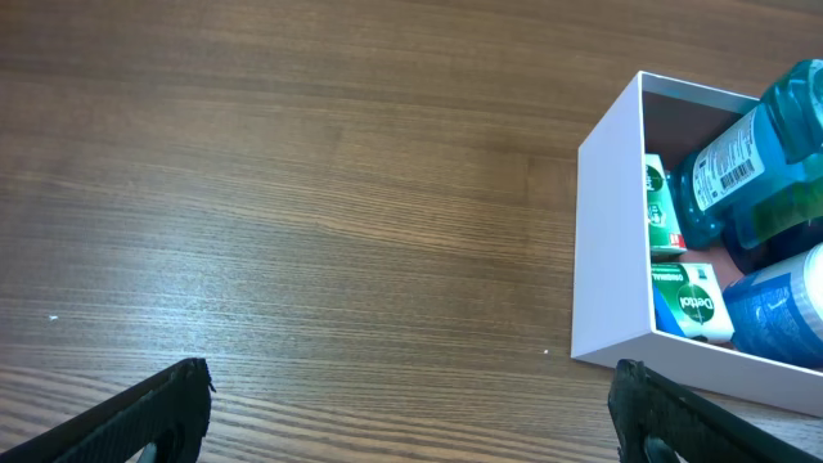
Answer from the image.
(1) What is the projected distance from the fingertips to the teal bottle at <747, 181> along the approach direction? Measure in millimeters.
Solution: 189 millimeters
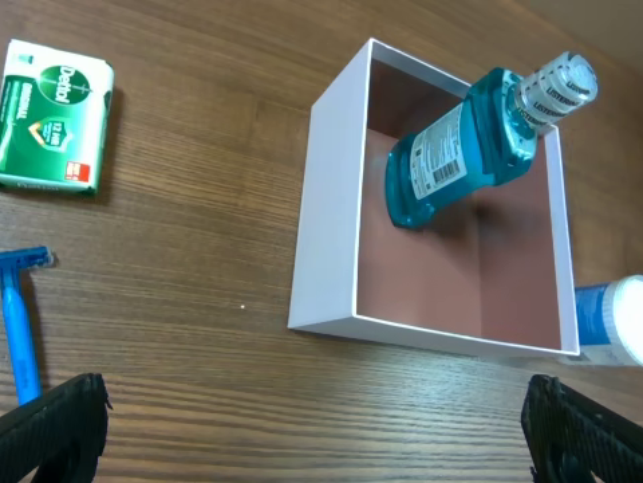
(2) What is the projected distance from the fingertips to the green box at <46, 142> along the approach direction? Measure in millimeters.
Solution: 176 millimeters
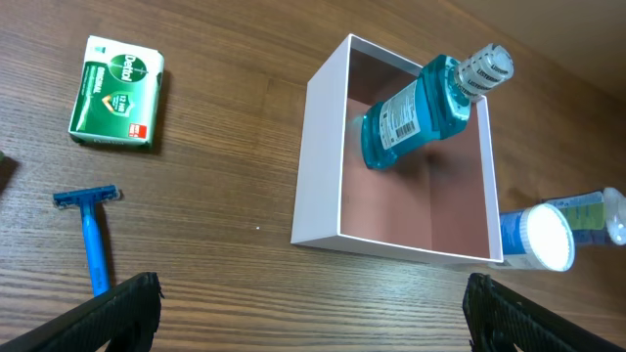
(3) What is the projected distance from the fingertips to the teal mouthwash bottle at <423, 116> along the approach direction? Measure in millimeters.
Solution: 218 millimeters
